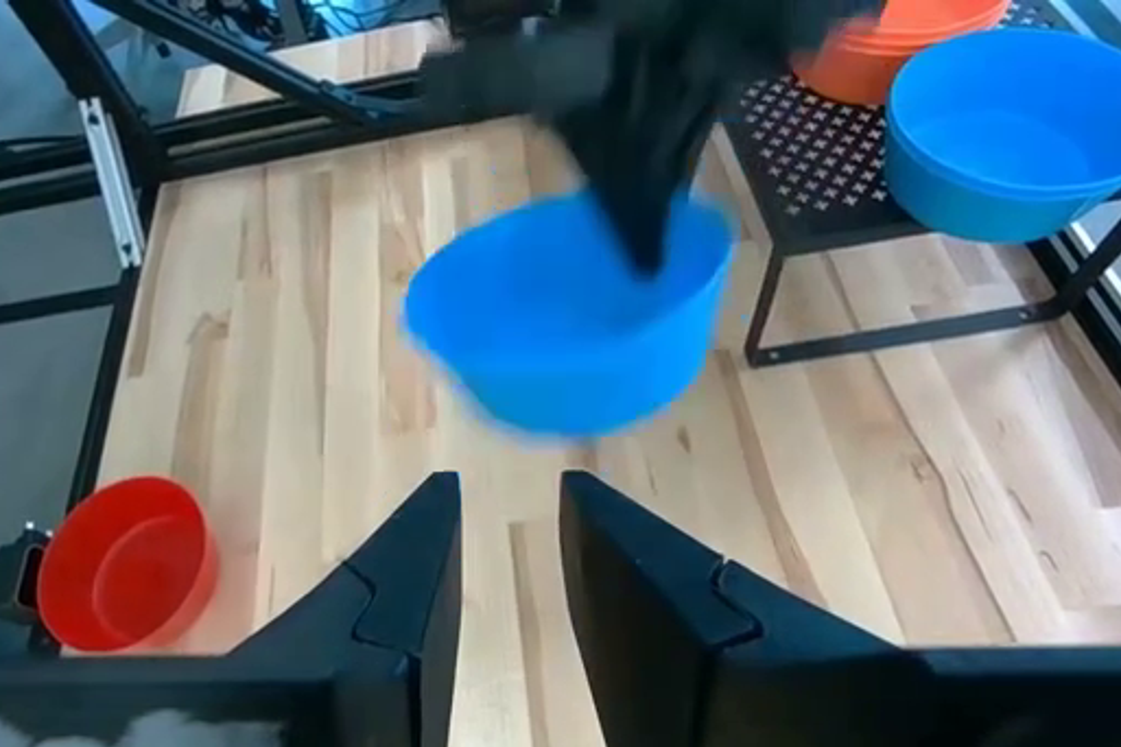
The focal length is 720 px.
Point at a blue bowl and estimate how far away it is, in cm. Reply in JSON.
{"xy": [1021, 143], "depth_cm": 38.4}
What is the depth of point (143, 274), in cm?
66.7
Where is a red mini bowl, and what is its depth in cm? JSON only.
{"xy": [127, 571], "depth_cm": 50.7}
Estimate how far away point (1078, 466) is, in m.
0.435
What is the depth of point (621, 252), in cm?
29.8
